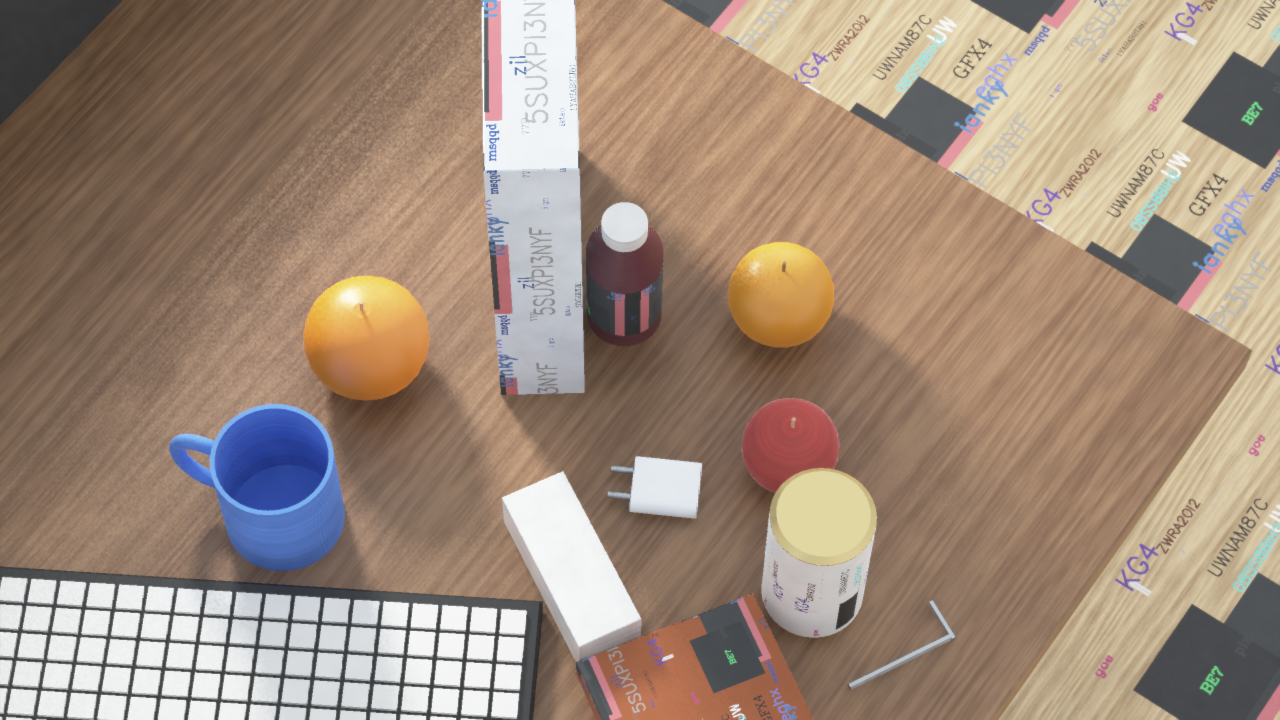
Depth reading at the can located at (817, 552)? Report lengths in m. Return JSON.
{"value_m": 1.76}

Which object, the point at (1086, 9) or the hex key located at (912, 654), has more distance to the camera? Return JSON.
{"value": "point at (1086, 9)"}

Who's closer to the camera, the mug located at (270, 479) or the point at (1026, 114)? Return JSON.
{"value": "mug located at (270, 479)"}

